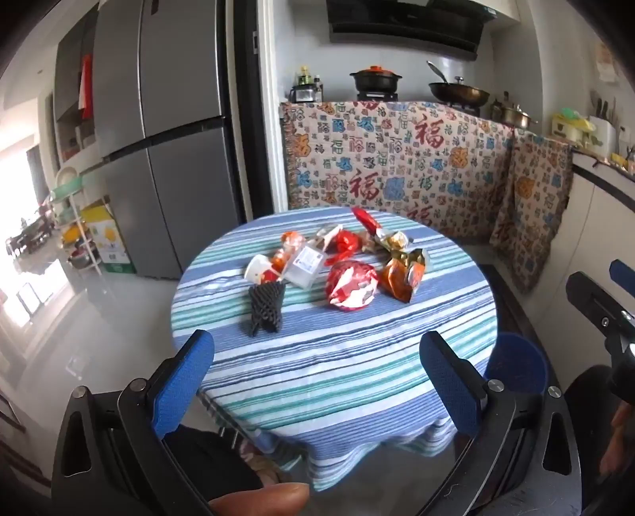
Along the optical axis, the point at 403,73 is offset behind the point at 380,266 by 571 mm.
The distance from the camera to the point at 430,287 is 435 mm.
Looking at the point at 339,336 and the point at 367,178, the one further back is the point at 367,178.
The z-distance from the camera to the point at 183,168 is 867 mm.
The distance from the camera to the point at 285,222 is 696 mm.
